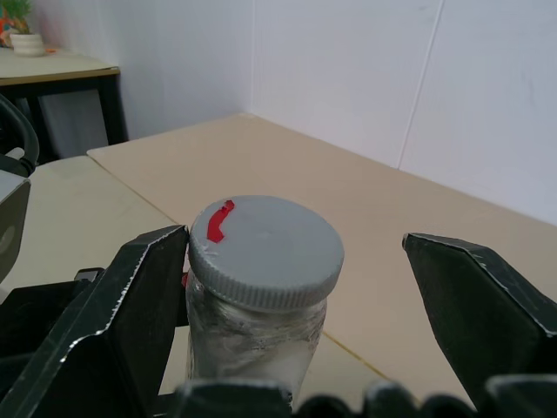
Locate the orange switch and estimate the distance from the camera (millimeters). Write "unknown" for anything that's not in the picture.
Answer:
unknown
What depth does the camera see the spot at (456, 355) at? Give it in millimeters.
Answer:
78 mm.
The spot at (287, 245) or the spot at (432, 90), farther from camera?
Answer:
The spot at (432, 90).
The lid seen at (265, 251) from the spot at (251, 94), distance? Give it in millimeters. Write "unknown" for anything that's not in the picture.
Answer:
774 mm.
